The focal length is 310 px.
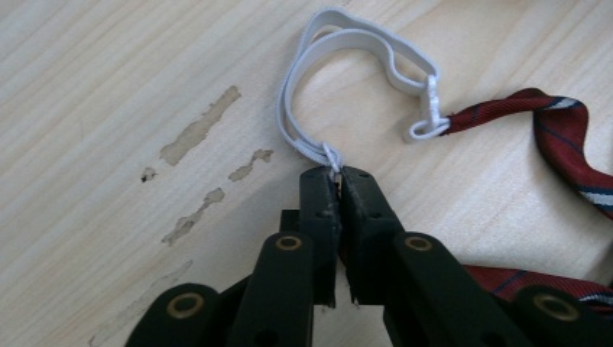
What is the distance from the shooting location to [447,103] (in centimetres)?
11.5

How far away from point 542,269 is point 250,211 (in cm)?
10.4

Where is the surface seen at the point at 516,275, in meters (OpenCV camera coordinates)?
(0.060, 0.029, 0.088)

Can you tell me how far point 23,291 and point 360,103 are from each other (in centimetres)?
14.3

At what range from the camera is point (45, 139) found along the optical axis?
0.398 ft

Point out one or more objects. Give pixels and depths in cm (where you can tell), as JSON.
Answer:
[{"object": "bow tie", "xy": [555, 136]}, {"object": "strap", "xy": [318, 148], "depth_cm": 9.9}]

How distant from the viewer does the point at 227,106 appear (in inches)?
4.68

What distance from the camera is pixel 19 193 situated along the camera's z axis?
120 mm

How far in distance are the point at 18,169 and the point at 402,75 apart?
0.151 metres

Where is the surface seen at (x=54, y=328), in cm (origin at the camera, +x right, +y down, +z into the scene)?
(-9.2, 5.7, 11.3)

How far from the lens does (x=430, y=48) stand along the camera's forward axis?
0.385 ft

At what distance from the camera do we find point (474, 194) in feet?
0.364

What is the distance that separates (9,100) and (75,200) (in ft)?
0.164

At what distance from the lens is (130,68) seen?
12.3 cm

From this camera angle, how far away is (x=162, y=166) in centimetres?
11.8
